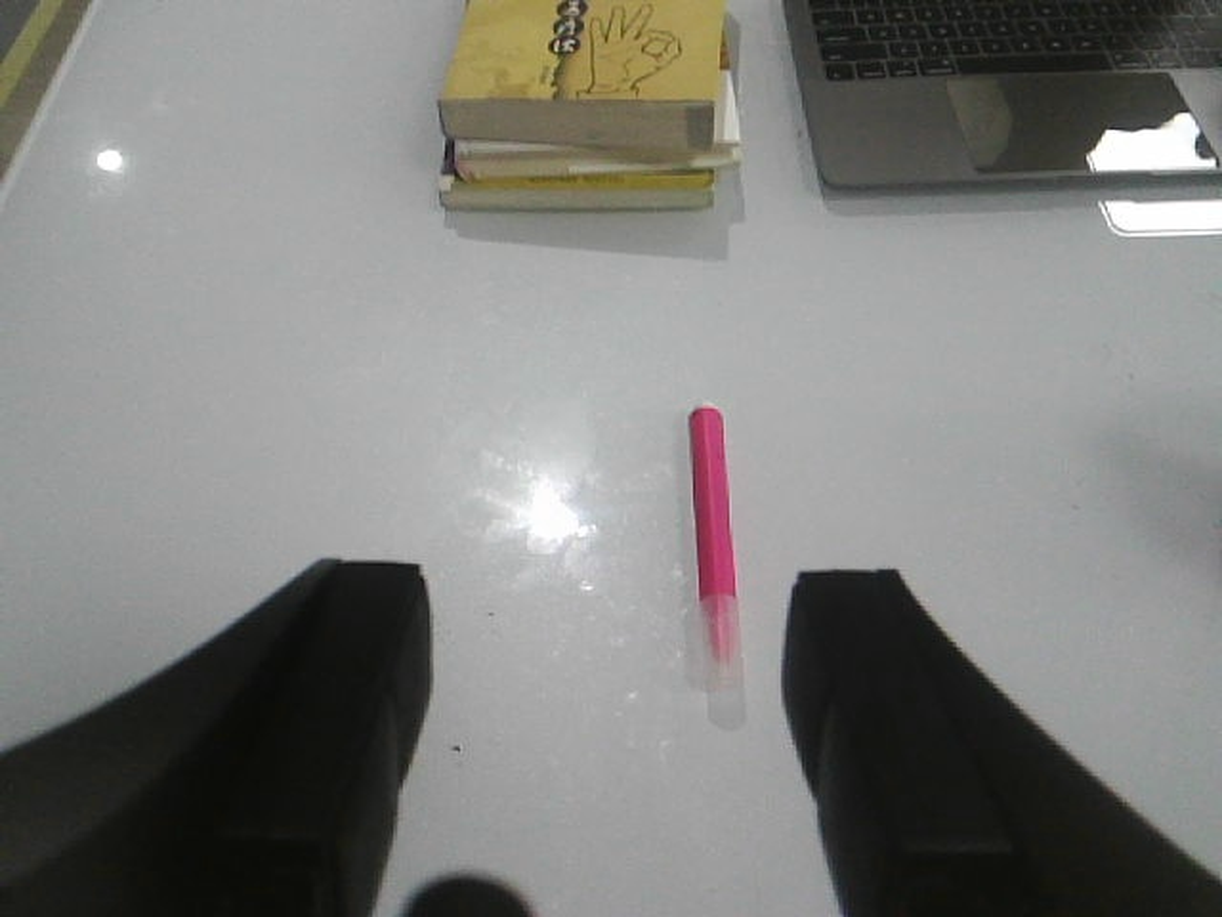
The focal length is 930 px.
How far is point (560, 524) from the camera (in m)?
0.415
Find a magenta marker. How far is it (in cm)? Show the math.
Location: (711, 486)
Edge pixels: (705, 407), (724, 689)
Size in pixels = √((724 − 705)² + (689 − 407)²) = 283 px
Actual size ≈ 12.5 cm
Distance from the camera = focal length × actual size ÷ size in pixels = 930 × 12.5 ÷ 283 = 41.1 cm
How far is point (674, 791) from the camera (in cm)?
34.9
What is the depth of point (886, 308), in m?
0.483
